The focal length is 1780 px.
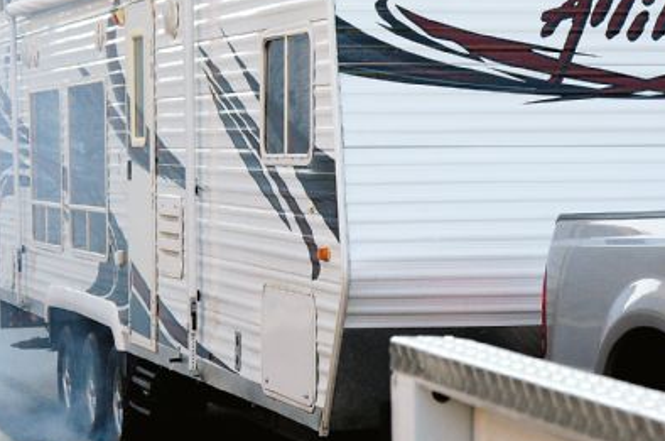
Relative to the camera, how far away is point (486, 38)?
7.69 metres

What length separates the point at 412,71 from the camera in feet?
24.8

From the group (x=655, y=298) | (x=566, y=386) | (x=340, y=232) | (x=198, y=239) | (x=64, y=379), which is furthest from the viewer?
(x=64, y=379)

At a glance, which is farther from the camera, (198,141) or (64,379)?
(64,379)

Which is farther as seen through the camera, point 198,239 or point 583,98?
point 198,239

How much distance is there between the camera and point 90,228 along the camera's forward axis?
37.2 ft

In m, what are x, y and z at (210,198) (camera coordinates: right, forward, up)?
(-0.62, 9.07, 0.11)

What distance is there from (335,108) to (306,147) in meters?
0.39

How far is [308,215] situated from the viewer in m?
7.69

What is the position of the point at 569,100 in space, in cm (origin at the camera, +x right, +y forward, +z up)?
(103, 771, 52)

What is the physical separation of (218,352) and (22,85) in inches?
189

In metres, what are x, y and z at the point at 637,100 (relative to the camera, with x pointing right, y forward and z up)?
(1.34, 7.82, 0.53)

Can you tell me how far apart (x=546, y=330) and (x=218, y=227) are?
8.27 ft

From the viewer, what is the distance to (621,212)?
7310mm

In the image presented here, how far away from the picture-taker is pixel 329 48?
750 cm

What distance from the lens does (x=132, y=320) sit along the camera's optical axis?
10.4 m

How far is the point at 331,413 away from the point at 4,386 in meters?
7.60

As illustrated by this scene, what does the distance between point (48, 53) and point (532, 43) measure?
213 inches

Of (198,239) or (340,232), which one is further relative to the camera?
(198,239)

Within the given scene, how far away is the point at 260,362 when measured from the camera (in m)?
8.24

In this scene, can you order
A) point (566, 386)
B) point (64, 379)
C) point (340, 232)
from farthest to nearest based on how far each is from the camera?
point (64, 379)
point (340, 232)
point (566, 386)

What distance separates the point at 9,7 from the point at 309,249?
6.21 metres

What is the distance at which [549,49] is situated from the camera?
7719 millimetres
